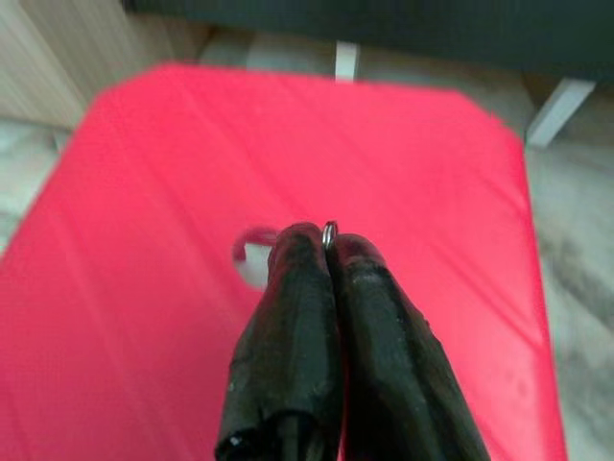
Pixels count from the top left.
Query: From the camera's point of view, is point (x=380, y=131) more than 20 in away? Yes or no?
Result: No.
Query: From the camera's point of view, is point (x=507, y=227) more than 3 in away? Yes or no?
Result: Yes.
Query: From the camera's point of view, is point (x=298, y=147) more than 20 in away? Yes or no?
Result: No.
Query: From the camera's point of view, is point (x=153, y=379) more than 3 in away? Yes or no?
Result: Yes.
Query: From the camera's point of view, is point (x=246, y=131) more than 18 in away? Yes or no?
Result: No.
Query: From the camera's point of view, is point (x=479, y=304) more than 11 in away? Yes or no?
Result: No.
